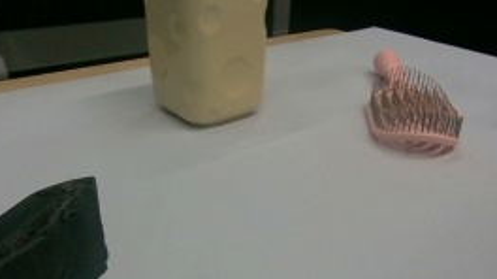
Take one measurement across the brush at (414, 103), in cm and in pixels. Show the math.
Actual span ~ 7.8 cm
Endpoints: (372, 96), (459, 112)
Span in the image = sqrt((459 - 372)**2 + (112 - 96)**2) = 88 px
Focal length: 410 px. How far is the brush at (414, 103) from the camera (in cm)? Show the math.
Distance from the camera = focal length * actual span / span in the image = 410 * 7.8 / 88 = 36.3 cm
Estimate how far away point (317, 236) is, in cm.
23.8
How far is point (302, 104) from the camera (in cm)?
41.0
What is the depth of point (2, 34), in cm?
147.9
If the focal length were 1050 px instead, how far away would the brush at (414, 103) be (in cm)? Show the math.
Distance from the camera = focal length * actual span / span in the image = 1050 * 7.8 / 88 = 93.1 cm
